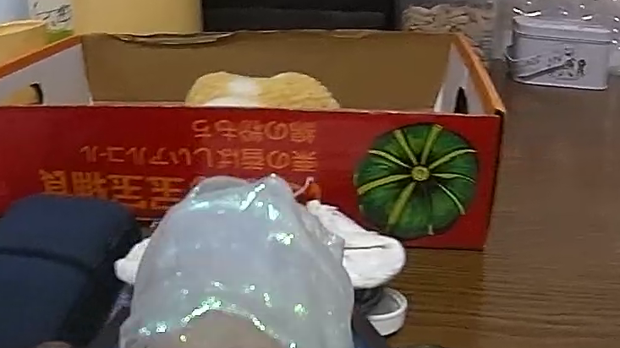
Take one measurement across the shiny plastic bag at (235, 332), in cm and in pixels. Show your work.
Actual size: about 4.3 cm
Edge pixels: (121, 338), (350, 327)
Apparent size = sqrt((350 - 121)^2 + (338 - 327)^2) = 229 px
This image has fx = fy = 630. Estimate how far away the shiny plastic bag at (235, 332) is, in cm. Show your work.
Distance from the camera = focal length * actual size / apparent size = 630 * 4.3 / 229 = 11.8 cm
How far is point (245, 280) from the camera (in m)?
0.12
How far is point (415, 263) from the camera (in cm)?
29.0
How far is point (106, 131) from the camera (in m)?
0.31
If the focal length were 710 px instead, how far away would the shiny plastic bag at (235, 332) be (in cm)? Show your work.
Distance from the camera = focal length * actual size / apparent size = 710 * 4.3 / 229 = 13.3 cm
